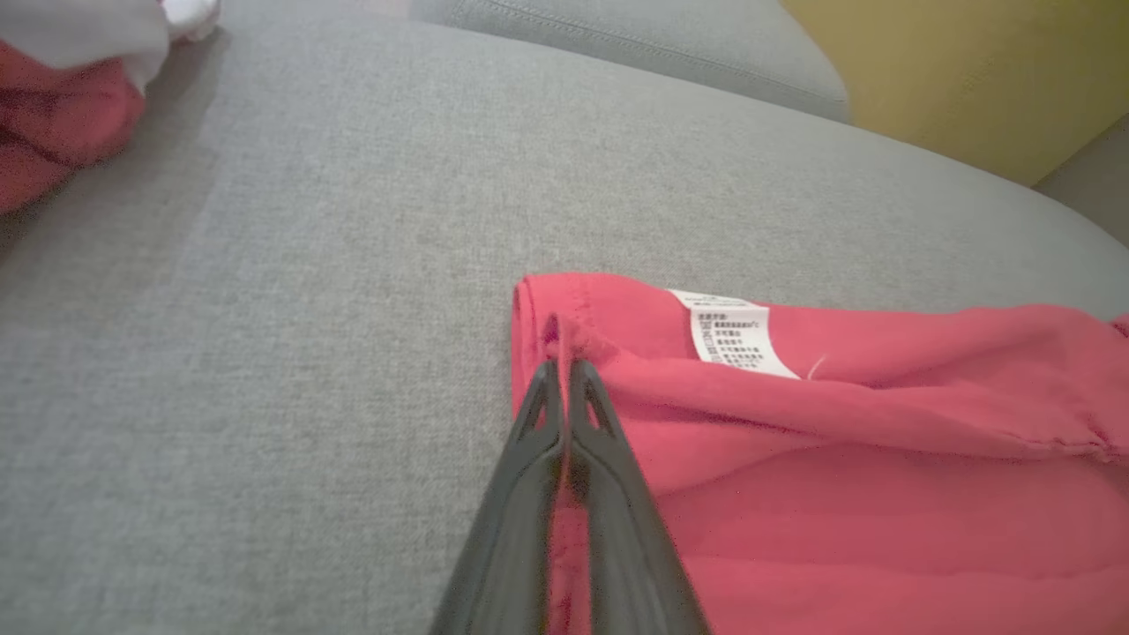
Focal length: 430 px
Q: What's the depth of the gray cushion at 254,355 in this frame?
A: 0.115 metres
